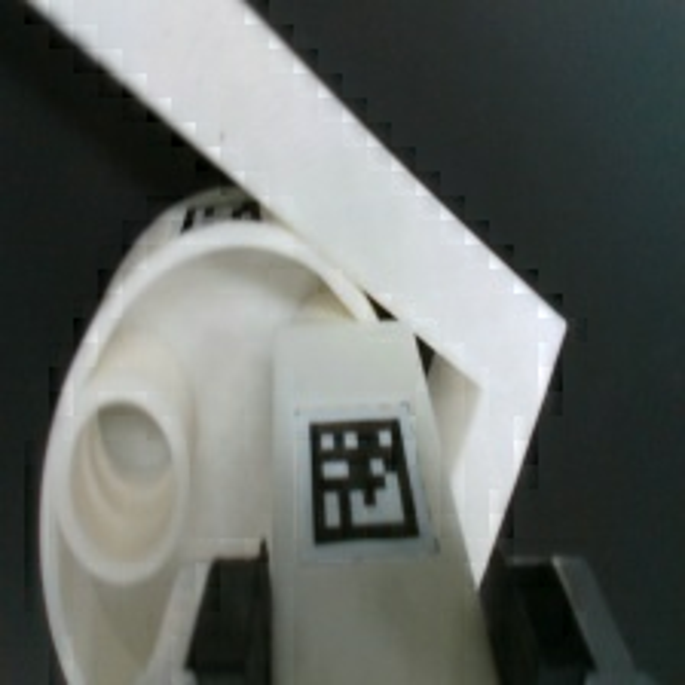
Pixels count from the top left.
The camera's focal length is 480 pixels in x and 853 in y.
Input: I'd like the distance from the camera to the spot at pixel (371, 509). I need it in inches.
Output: 3.1
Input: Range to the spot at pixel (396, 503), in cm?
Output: 8.0
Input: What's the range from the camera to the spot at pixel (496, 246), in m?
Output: 0.166
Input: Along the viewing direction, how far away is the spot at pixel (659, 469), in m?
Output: 0.200
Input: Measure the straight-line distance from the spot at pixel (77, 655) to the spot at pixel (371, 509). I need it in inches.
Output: 3.8
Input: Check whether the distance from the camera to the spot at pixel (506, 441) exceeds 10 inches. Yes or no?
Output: no
